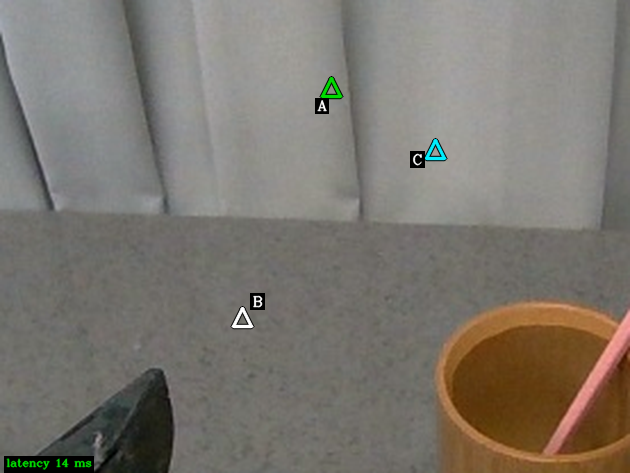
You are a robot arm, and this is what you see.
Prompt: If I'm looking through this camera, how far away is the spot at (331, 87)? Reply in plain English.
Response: 59.0 cm.

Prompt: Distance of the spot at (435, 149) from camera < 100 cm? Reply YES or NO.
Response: YES

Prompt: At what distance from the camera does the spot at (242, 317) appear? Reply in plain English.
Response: I'd say 56.5 cm.

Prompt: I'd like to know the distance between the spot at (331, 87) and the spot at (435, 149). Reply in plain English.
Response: Close to 8.4 cm.

